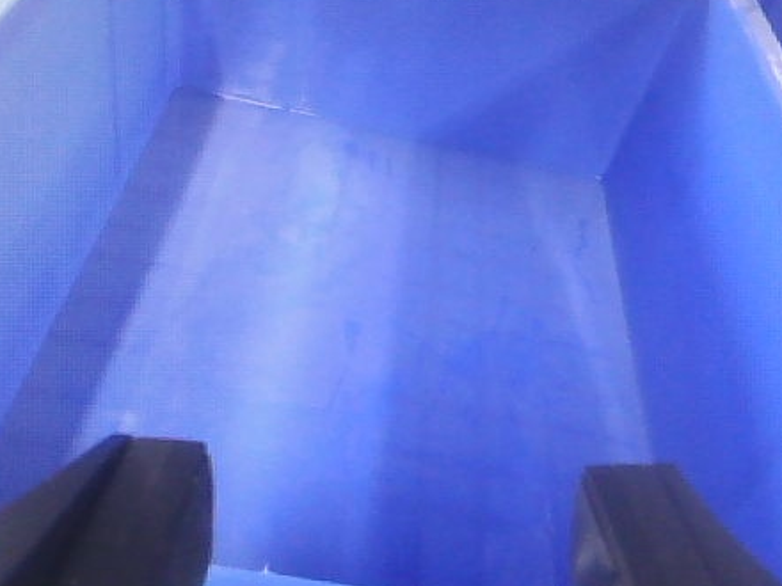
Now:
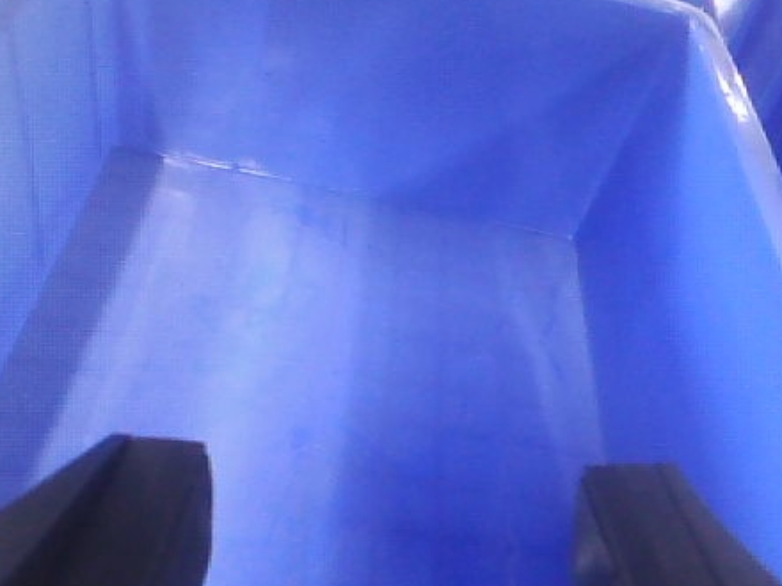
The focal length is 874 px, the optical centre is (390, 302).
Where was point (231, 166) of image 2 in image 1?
[284, 106]
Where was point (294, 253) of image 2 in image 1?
[342, 184]
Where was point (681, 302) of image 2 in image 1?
[704, 208]
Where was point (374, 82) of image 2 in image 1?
[417, 24]
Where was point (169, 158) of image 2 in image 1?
[227, 98]
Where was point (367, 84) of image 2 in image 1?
[411, 26]
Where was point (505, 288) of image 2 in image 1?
[538, 219]
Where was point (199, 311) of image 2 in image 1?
[259, 229]
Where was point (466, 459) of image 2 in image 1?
[505, 359]
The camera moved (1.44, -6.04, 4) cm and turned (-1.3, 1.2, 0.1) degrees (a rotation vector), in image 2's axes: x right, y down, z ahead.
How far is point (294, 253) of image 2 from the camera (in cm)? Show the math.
In image 1: (342, 184)
Lens distortion: small
Corrected for the turn = (342, 184) rotated by (1.3, -1.2, -0.1) degrees = (323, 164)
Disparity in y = 164 - 253 = -89 px
Pixels from centre = 164 - 302 = -138 px
Depth = (focal length × move down - pixels from centre × move ahead) / disparity = (874 × (-6.04) - (-138) × 4) / (-89) = (-5278.96 - (-552)) / (-89) = -4726.96 / (-89) = 53.1 cm
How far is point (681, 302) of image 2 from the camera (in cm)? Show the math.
In image 1: (704, 208)
Lens distortion: small
Corrected for the turn = (704, 208) rotated by (1.3, -1.2, -0.1) degrees = (684, 188)
Disparity in y = 188 - 302 = -114 px
Pixels from centre = 188 - 302 = -114 px
Depth = (focal length × move down - pixels from centre × move ahead) / disparity = (874 × (-6.04) - (-114) × 4) / (-114) = (-5278.96 - (-456)) / (-114) = -4822.96 / (-114) = 42.3 cm
